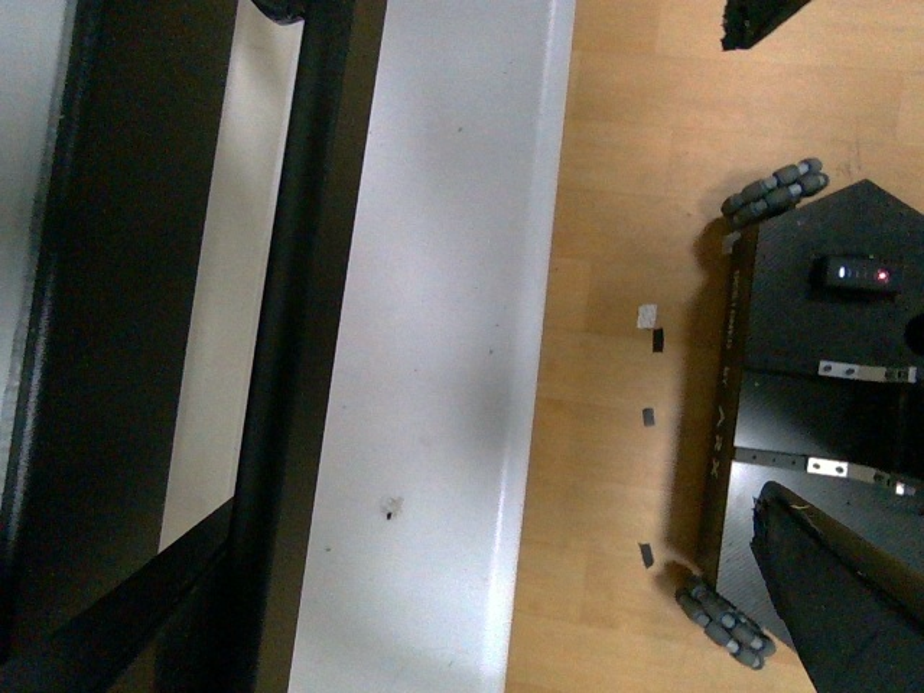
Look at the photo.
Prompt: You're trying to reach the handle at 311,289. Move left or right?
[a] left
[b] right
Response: [a]

